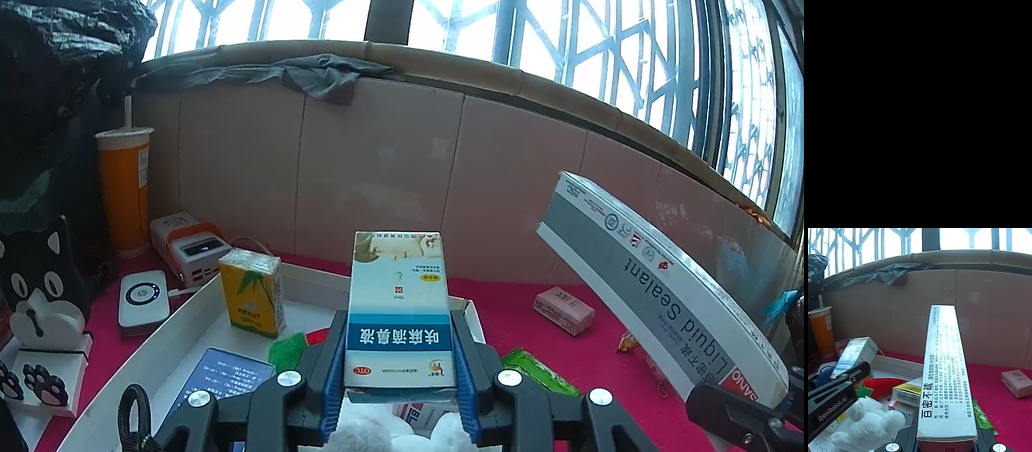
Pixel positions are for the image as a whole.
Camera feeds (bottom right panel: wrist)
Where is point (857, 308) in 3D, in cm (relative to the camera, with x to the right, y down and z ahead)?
(-20.3, -10.6, 54.2)

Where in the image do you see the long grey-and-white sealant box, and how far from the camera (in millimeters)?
(945,378), 100 millimeters

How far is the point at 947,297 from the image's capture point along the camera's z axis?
424mm

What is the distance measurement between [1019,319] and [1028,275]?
0.114 m

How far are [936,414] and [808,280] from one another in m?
0.558

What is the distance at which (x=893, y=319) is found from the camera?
1.652 feet

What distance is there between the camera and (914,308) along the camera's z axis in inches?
18.44

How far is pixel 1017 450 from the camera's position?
18.5 cm

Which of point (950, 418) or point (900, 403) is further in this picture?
point (900, 403)

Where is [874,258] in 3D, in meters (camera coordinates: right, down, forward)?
(-0.207, -0.366, 0.696)

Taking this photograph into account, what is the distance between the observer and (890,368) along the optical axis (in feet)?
1.376

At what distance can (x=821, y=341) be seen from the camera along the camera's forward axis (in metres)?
0.516

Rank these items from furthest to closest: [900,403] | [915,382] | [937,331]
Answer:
1. [915,382]
2. [900,403]
3. [937,331]

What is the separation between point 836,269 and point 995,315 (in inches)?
31.92

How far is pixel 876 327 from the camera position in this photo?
1.762ft

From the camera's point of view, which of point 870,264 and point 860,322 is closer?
point 870,264

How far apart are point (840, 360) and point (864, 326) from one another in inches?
14.15

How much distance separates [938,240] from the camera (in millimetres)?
490
